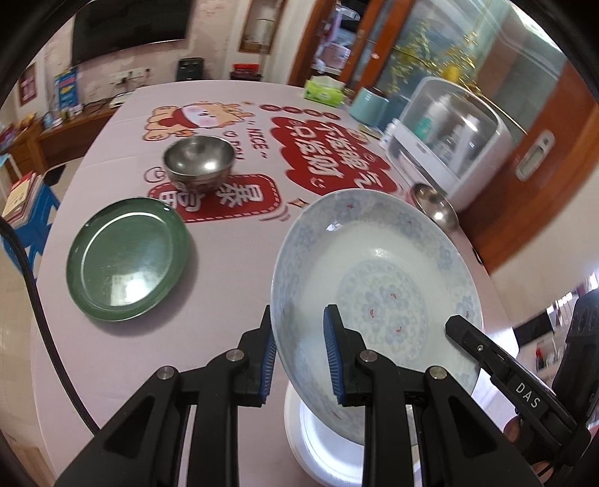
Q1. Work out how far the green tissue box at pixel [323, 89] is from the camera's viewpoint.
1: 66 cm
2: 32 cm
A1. 1

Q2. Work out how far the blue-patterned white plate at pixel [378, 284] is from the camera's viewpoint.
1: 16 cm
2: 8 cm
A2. 1

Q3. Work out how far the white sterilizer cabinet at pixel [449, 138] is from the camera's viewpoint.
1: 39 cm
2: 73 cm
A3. 1

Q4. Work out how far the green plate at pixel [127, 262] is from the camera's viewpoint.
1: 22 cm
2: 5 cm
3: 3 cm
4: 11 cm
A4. 1

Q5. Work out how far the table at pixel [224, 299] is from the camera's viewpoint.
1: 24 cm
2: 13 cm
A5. 1

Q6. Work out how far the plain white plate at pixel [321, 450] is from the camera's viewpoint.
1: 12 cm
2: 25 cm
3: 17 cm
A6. 3

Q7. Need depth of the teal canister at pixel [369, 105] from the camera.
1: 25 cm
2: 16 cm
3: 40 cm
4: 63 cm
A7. 4

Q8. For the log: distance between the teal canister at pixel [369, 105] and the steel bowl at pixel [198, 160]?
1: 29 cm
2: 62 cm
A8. 2

